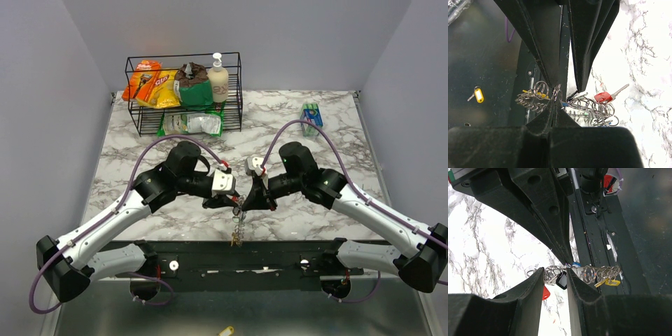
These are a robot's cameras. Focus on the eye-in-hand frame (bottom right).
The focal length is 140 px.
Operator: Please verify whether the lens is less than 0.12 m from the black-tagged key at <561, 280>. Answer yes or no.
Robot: no
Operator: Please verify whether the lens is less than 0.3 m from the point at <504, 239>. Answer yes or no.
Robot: no
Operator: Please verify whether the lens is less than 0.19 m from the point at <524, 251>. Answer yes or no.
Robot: no
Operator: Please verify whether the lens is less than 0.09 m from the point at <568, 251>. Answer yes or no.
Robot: no
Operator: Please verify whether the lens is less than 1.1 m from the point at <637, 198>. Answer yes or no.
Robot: yes
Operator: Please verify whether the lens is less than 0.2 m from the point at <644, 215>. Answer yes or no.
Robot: no
